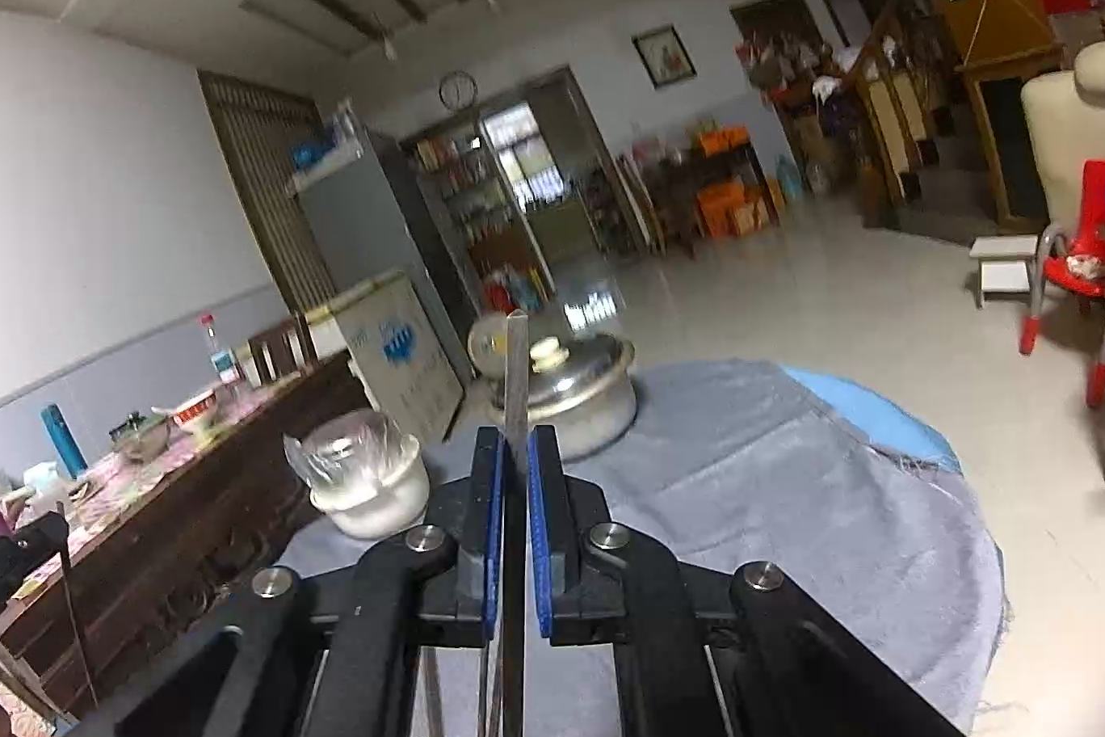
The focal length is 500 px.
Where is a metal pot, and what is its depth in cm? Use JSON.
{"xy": [578, 387], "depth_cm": 60.5}
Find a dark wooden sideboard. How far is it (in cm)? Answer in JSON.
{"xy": [224, 515], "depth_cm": 61.3}
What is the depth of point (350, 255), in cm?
310.1
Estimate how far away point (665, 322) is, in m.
2.732
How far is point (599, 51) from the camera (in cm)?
427.7
